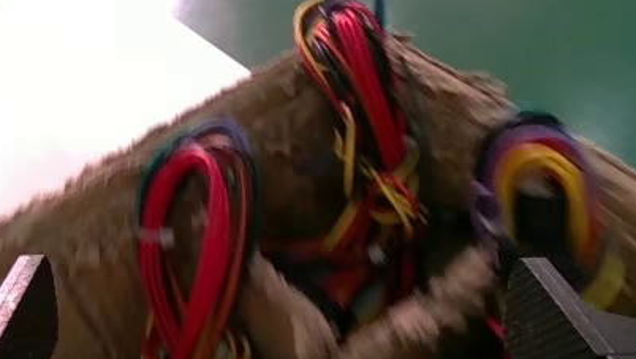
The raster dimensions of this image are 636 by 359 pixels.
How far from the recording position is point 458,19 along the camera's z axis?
189.6 centimetres

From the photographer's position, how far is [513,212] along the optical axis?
20.7 cm

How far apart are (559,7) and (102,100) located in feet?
4.891

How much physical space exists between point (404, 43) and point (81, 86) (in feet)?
1.819

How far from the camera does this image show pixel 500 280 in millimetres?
220

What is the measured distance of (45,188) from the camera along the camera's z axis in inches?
24.98

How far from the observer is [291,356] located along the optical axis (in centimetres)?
21.3

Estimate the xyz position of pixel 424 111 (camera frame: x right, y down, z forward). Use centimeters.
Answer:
(3.8, -2.5, 26.4)

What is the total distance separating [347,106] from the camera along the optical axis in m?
0.253

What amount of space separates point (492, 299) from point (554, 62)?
164.0 cm

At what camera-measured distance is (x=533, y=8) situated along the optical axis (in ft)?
6.245

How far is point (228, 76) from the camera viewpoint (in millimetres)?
736

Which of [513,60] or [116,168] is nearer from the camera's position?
[116,168]

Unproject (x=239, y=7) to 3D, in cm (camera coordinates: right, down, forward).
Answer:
(-23.0, -49.2, 201.0)

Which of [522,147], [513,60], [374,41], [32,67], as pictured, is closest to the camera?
[522,147]

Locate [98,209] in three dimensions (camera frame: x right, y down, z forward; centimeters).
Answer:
(-7.7, 1.1, 23.6)

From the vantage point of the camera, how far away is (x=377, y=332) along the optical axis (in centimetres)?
20.9

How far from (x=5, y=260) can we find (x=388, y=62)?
0.145 m

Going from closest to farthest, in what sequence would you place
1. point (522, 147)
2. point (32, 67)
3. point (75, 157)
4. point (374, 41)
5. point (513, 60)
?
point (522, 147) < point (374, 41) < point (75, 157) < point (32, 67) < point (513, 60)

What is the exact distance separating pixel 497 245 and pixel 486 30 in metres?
1.733

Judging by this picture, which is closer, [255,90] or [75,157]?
[255,90]

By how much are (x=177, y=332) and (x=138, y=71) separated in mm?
557

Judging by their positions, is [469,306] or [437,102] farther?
[437,102]
